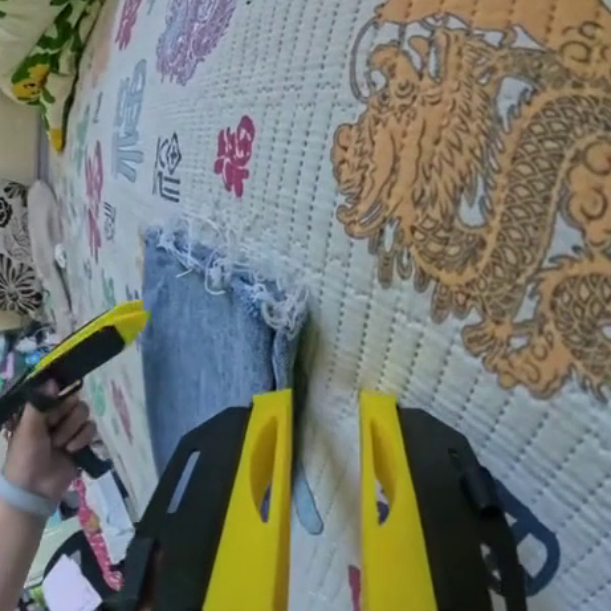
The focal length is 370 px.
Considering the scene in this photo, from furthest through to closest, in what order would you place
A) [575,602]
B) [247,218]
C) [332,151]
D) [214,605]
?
1. [247,218]
2. [332,151]
3. [575,602]
4. [214,605]

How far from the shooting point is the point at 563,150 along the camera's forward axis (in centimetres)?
8.6

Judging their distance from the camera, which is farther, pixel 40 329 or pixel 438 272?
pixel 40 329

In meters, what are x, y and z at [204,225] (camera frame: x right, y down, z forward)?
(-0.068, -0.055, 0.251)

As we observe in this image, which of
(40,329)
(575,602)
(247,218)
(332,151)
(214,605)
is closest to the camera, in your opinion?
(214,605)

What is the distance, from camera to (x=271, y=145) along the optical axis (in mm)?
185

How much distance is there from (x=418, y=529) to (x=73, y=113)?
106.0 centimetres

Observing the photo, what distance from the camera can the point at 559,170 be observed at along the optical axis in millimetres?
88

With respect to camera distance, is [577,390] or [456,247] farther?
[456,247]

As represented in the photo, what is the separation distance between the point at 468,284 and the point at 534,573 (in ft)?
0.35

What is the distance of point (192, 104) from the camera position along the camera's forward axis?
0.25 meters

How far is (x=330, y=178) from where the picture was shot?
0.15 meters

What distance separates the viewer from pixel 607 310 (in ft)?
0.26

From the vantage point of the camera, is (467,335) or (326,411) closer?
(467,335)

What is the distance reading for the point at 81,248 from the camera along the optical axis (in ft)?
2.46

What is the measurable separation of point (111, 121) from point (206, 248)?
353 mm

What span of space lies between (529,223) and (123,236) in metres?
0.43

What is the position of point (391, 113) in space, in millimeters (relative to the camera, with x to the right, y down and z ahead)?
(29, -71, 128)

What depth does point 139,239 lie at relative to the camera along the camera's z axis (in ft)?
1.22

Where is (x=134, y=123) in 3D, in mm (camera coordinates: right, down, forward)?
(-180, -202, 365)

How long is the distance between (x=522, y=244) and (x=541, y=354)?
0.03 m

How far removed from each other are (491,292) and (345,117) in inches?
3.56

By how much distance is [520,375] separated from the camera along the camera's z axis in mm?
102
